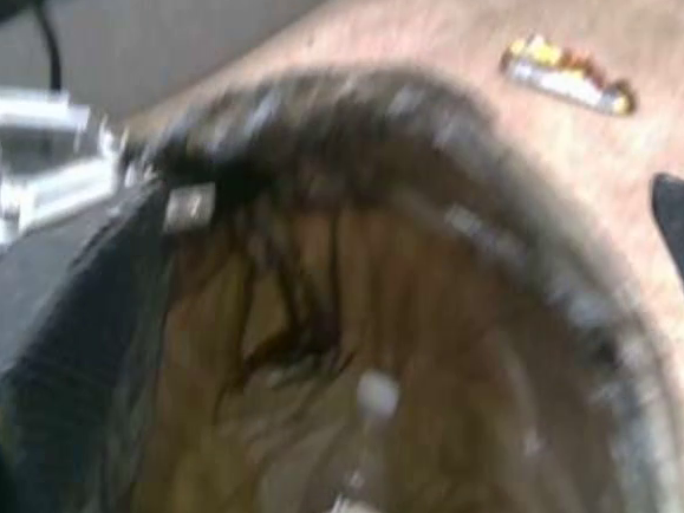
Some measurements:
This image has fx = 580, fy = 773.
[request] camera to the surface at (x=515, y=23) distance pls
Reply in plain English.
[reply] 97.9 cm, roughly.
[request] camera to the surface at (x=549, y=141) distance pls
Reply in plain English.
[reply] 82.2 cm, roughly.
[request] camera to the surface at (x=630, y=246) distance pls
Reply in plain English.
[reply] 71.2 cm, roughly.
